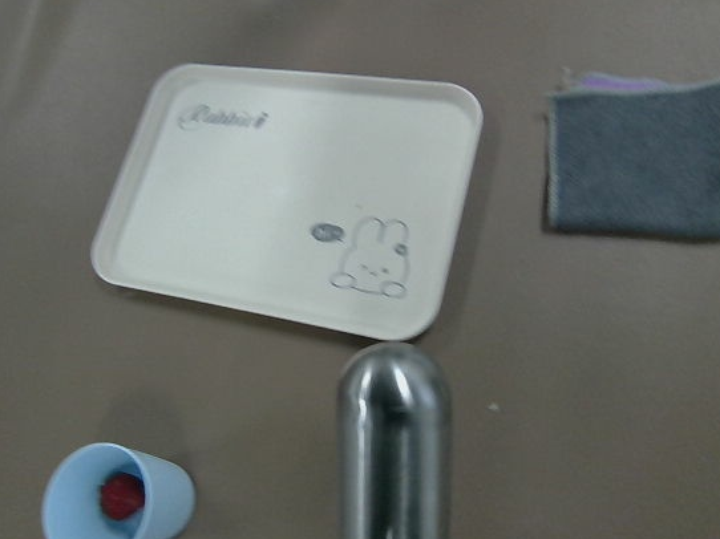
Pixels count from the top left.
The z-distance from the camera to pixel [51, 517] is 15.4 in.
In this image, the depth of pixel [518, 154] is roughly 19.2 in.
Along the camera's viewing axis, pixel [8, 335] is 21.1 in out.
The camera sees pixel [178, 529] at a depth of 17.0 in.
